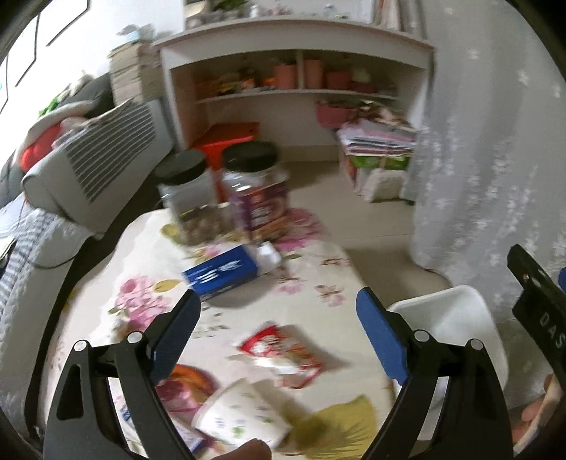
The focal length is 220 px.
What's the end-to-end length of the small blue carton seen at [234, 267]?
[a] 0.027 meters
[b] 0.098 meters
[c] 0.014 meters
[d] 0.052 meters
b
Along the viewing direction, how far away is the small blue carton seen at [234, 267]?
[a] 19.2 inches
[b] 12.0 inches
b
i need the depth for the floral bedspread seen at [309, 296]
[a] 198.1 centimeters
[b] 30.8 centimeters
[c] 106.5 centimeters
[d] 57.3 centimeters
b
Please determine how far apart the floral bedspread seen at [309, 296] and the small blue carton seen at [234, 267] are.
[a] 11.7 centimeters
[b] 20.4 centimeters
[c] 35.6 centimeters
a
